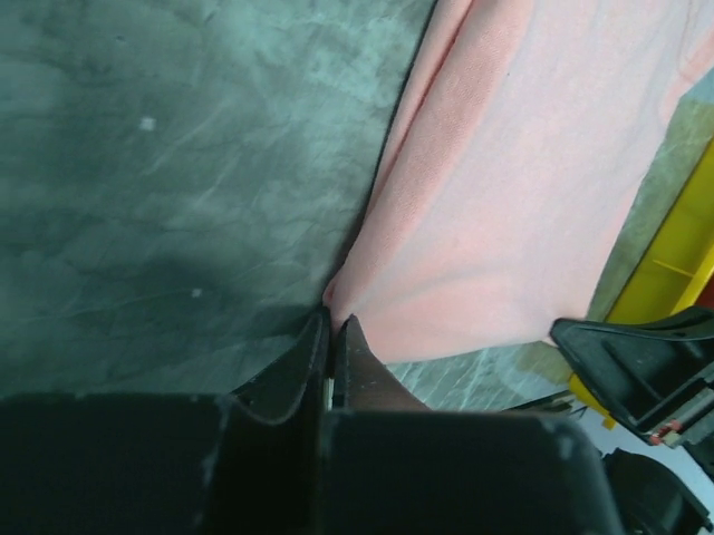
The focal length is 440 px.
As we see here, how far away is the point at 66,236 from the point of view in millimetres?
87

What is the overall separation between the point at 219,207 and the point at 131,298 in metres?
0.030

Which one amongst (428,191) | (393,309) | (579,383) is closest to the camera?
(428,191)

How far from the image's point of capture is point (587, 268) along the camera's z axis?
28.3 cm

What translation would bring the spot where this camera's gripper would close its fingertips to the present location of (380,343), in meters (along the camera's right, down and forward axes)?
(0.016, 0.011, 0.021)

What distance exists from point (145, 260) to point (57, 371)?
3.2 centimetres

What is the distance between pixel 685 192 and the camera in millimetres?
461

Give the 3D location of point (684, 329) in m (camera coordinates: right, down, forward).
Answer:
(0.219, 0.039, 0.288)

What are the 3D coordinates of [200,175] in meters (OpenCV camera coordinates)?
(-0.036, -0.022, 0.100)

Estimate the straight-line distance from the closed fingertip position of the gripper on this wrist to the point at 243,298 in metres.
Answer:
0.037

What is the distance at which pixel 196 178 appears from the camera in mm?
100

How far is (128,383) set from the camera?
0.370 ft

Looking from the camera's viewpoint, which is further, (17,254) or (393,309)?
(393,309)

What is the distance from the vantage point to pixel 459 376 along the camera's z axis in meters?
0.267

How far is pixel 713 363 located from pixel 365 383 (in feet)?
0.968

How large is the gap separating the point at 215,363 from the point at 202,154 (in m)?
0.063

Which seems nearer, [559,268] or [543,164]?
[543,164]

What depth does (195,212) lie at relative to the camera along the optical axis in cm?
10.4

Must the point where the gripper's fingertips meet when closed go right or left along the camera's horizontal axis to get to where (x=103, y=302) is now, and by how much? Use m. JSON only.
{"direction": "left", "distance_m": 0.051}

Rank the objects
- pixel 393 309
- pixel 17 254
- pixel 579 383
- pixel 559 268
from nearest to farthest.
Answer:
1. pixel 17 254
2. pixel 393 309
3. pixel 559 268
4. pixel 579 383

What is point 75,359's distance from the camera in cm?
10.0

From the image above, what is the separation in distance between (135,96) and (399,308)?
0.374 feet

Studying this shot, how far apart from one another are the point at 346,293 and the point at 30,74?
0.097 meters

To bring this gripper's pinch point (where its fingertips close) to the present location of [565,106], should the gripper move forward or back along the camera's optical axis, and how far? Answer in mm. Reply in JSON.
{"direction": "forward", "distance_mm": 32}

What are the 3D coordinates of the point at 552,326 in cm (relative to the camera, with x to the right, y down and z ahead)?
(13.1, 3.7, 28.8)

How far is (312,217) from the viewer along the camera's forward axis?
0.129 meters

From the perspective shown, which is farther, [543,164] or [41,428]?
[543,164]
